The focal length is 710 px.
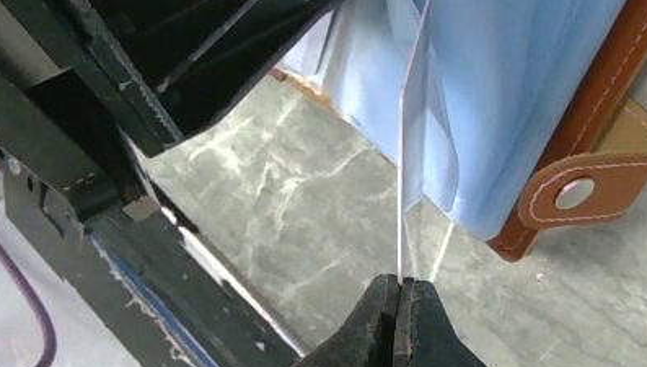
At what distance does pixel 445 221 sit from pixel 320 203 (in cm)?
5.7

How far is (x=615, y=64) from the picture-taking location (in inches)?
6.31

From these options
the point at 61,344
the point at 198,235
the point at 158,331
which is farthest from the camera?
the point at 61,344

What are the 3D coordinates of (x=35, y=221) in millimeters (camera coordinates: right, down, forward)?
(-168, 23, 449)

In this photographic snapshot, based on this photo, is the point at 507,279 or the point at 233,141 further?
the point at 233,141

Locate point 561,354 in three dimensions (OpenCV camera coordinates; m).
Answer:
(0.073, 0.052, 0.207)

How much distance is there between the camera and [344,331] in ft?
0.344

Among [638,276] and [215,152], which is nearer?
[638,276]

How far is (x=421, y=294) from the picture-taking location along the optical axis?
4.95 inches

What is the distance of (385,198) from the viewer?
240 mm

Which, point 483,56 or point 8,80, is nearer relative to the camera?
point 8,80

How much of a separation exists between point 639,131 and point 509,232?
4.7 centimetres

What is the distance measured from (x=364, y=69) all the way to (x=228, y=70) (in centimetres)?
4.1

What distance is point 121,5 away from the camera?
6.29 inches

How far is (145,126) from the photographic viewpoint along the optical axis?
6.86 inches

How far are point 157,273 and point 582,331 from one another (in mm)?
233

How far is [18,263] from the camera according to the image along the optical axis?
0.495 meters

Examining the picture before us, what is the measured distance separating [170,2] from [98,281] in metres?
0.279

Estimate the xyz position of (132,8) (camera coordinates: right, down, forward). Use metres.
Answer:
(-0.040, -0.038, 0.162)

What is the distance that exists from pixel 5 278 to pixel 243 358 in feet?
0.853

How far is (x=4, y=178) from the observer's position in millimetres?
463

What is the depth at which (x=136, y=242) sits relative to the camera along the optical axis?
0.375 meters

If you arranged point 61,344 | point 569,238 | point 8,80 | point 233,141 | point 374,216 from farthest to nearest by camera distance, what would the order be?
point 61,344
point 233,141
point 374,216
point 569,238
point 8,80
